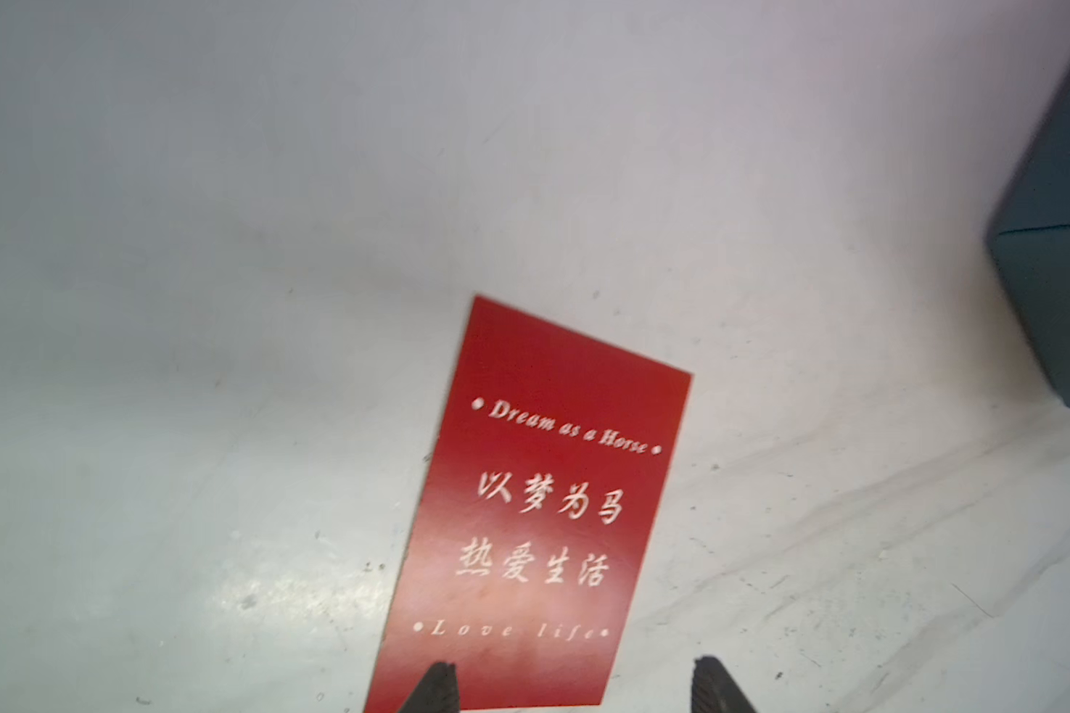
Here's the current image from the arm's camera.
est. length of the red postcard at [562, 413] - 13.8 cm
